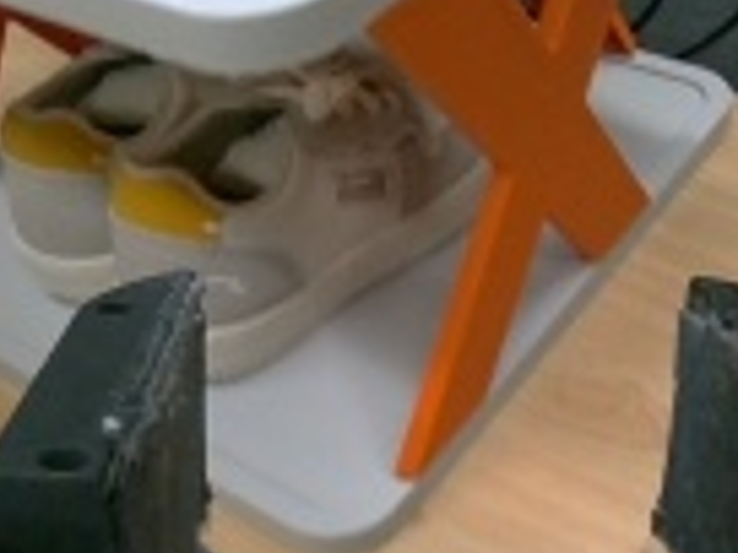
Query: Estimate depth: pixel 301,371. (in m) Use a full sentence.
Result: Along the camera's viewing axis, pixel 301,371 is 0.369 m out.
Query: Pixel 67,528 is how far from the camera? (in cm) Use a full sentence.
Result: Pixel 67,528 is at a depth of 7.2 cm.
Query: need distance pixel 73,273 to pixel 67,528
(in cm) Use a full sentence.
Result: The estimated distance from pixel 67,528 to pixel 73,273 is 32.9 cm.
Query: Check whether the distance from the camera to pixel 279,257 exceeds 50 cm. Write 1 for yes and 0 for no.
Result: 0
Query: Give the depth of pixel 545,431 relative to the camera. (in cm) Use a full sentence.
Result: Pixel 545,431 has a depth from the camera of 35.6 cm.
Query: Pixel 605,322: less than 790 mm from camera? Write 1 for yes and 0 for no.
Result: 1
